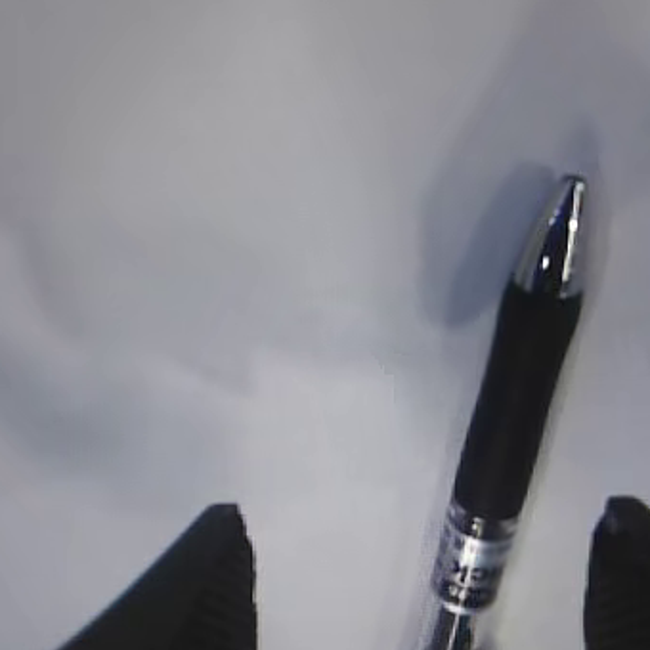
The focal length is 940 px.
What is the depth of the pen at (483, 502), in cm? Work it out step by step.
True size ≈ 1.1 cm
Opposite edges: (451, 494), (520, 512)
Size in pixels = √((520 − 451)² + (512 − 494)²) = 71 px
Distance from the camera = focal length × true size ÷ size in pixels = 940 × 1.1 ÷ 71 = 14.6 cm
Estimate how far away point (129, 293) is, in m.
0.159
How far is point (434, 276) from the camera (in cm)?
14.4
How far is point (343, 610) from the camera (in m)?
0.175
